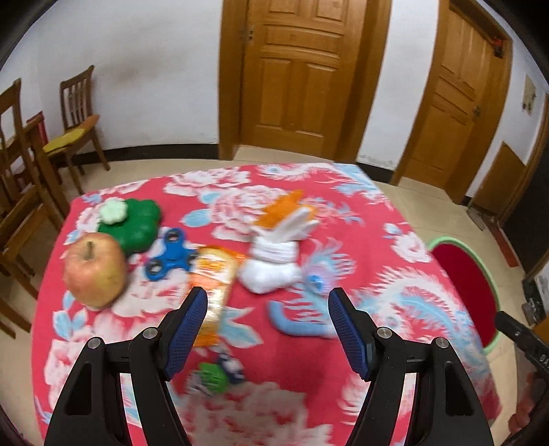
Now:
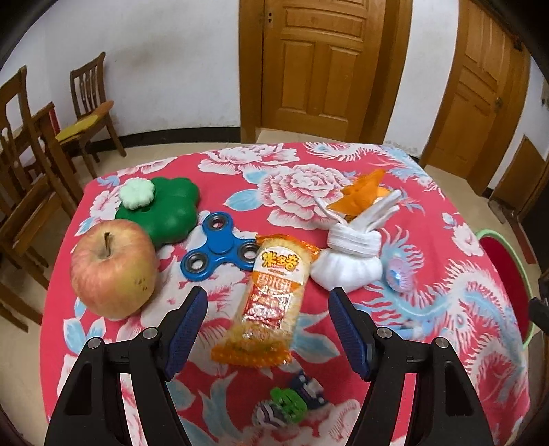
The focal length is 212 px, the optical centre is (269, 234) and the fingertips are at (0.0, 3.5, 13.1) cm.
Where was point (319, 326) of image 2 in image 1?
[244, 318]
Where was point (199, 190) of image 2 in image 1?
[161, 210]
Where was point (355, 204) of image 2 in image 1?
[274, 220]
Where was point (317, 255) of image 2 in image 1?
[242, 261]
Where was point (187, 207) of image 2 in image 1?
[150, 224]
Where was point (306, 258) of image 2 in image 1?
[234, 264]
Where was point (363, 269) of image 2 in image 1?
[277, 273]
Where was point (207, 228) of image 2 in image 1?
[165, 240]
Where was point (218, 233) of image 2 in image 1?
[173, 245]
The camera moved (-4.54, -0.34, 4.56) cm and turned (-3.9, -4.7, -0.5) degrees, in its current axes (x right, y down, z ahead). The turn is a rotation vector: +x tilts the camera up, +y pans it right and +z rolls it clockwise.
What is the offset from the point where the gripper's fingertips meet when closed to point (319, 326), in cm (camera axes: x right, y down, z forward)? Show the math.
Same point in image 1: (244, 318)
Lens distortion: too large to triangulate
Depth by eye: about 14.2 cm
Right of the camera: about 3.6 cm
Down from the camera: about 6.7 cm
From the fingertips = (right, down, depth) - fingertips = (3.6, 6.7, 14.2) - (0.0, 3.5, 13.1) = (3.6, 3.2, 1.1) cm
Would the fingertips close on that exact spot? no
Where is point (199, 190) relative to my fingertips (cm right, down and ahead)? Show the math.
Same point in image 1: (161, 210)
Lens distortion: too large to triangulate
Depth by eye: about 21.4 cm
Right of the camera: about -7.5 cm
Down from the camera: about -4.7 cm
From the fingertips = (right, down, depth) - fingertips = (-7.5, -4.7, 21.4) - (0.0, 3.5, 13.1) = (-7.5, -8.2, 8.3) cm
Would the fingertips close on that exact spot? no
